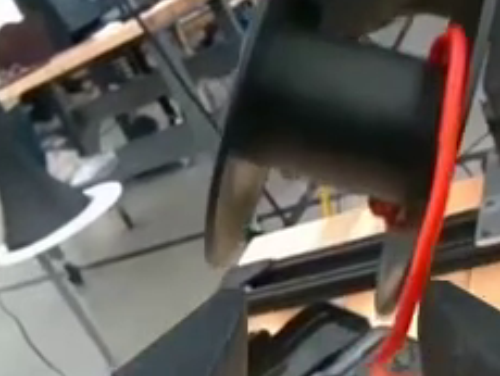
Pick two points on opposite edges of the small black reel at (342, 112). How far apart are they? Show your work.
Real span ≈ 4.2 cm
Opposite edges: (236, 86), (436, 135)
Apparent span = √((436 − 236)² + (135 − 86)²) = 206 px
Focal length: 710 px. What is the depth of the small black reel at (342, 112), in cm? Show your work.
Distance from the camera = focal length × real span / apparent span = 710 × 4.2 / 206 = 14.5 cm
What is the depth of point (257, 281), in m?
0.767
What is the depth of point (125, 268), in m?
3.330
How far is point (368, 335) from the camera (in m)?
0.572
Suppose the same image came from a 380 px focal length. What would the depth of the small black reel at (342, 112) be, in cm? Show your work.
Distance from the camera = focal length × real span / apparent span = 380 × 4.2 / 206 = 7.7 cm
